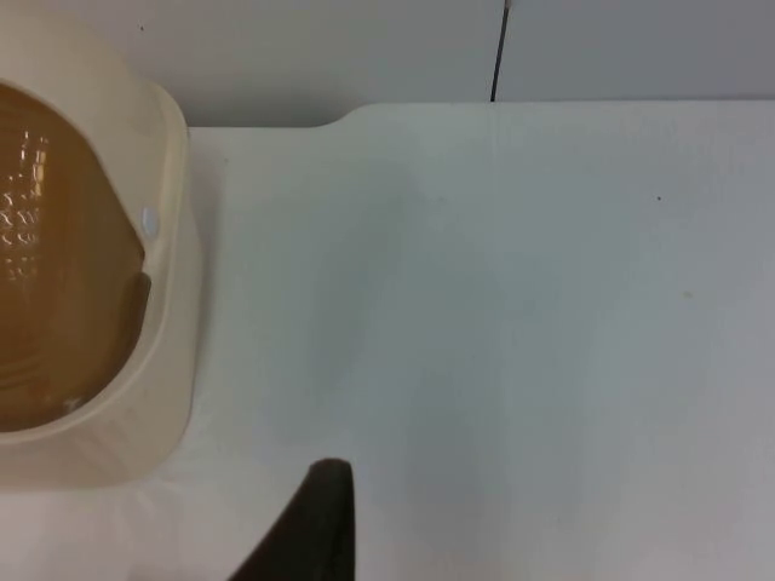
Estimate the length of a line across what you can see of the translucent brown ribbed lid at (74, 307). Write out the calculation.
Physical size ~ 13.9 cm
Edge pixels: (74, 128), (74, 408)
Apparent size = 408 - 128 = 280 px
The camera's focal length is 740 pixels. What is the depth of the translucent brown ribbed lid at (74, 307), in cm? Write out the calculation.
Distance from the camera = focal length * physical size / apparent size = 740 * 13.9 / 280 = 36.7 cm
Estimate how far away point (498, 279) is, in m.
0.576
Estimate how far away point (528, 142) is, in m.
0.651
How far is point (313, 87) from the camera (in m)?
0.659
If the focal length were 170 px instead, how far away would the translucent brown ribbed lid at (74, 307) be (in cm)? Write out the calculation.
Distance from the camera = focal length * physical size / apparent size = 170 * 13.9 / 280 = 8.4 cm
